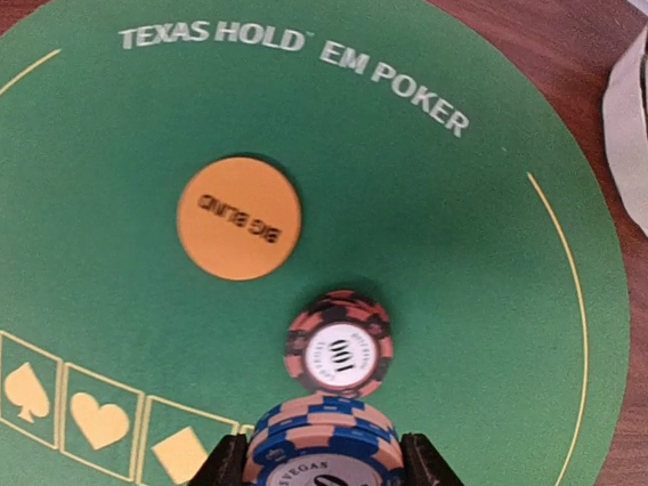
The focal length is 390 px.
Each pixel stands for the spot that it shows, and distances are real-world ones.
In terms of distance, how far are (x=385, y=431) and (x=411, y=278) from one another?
9.1cm

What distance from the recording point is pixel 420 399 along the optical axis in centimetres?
16.3

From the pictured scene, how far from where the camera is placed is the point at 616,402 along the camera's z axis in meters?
0.175

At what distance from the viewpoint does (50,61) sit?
0.144 metres

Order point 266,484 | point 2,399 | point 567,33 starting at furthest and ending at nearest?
point 567,33 > point 2,399 > point 266,484

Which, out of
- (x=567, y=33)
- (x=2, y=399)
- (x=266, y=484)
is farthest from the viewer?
(x=567, y=33)

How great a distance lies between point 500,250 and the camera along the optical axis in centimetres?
16.3

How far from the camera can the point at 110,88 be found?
14.8cm

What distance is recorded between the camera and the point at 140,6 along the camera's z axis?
0.483ft

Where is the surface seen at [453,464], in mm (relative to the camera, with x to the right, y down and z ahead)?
(66, 112, 166)

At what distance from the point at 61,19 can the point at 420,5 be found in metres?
0.181

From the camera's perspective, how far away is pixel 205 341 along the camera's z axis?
15.4 cm

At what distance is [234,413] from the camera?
0.512ft

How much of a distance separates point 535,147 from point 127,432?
9.38 inches

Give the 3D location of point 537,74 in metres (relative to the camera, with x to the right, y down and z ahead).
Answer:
(0.110, -0.086, 0.165)

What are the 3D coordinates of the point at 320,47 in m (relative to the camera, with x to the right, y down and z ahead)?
(-0.001, -0.085, 0.154)

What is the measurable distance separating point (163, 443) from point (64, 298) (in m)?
0.082

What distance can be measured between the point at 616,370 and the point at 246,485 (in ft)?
0.710

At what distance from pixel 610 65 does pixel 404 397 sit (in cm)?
22.1

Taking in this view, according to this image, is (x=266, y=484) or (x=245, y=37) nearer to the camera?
(x=266, y=484)

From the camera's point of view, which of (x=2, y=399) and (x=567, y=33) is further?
(x=567, y=33)

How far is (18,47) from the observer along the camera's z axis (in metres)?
0.142

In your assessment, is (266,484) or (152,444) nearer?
(266,484)
